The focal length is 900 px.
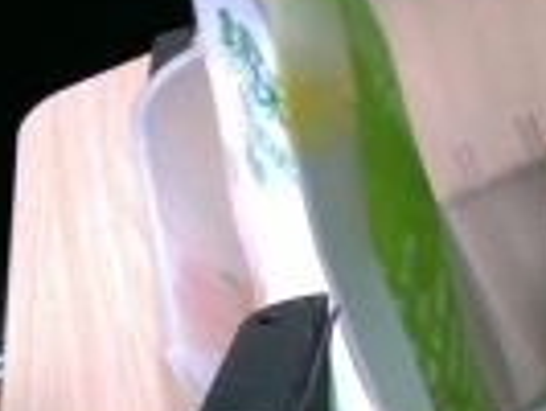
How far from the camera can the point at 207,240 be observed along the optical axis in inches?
10.92

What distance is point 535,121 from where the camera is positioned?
32.1 centimetres

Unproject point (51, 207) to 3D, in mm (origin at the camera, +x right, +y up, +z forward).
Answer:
(-101, -2, 432)

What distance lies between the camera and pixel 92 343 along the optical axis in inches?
14.07

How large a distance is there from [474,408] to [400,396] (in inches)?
1.48

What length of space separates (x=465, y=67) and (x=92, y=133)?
0.727 feet

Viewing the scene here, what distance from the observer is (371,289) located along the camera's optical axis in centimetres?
16.8

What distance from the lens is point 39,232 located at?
0.421 metres

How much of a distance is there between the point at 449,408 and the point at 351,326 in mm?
50

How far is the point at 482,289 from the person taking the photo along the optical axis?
11.79 inches

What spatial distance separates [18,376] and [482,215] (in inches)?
7.50

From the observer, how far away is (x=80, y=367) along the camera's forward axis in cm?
35.0

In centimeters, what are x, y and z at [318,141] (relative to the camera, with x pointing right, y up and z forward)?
(0.8, 1.0, 14.3)

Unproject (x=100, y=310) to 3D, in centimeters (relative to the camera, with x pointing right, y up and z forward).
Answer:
(-6.8, -4.3, 36.9)

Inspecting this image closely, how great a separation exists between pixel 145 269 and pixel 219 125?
0.125m

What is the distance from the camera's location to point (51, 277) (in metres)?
0.396

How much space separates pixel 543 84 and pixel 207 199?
0.412 feet

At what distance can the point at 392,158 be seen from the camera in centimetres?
21.2
